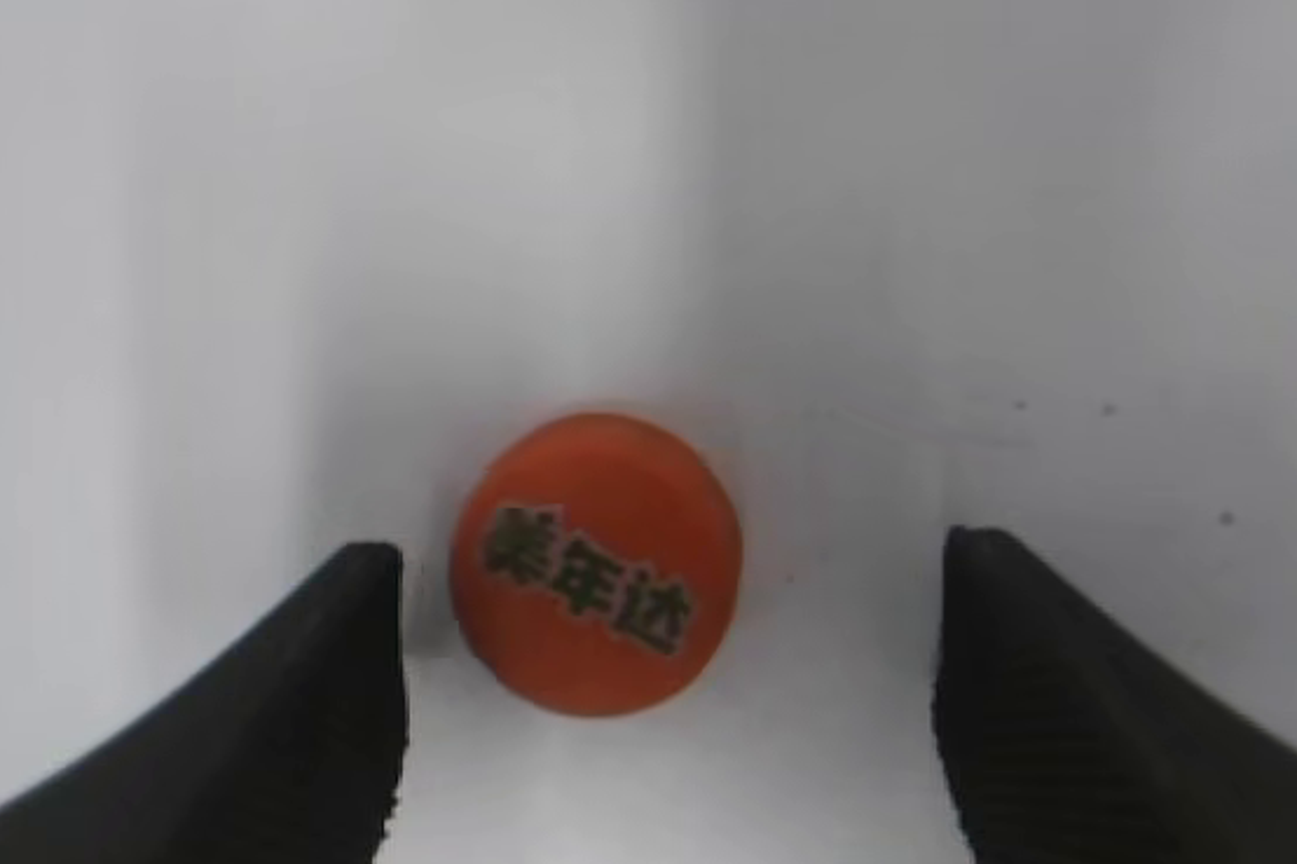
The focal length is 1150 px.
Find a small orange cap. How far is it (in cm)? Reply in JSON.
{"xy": [598, 537], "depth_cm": 10.0}
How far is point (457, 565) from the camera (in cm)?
10.4
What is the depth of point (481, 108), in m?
0.12
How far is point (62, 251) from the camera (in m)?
0.12
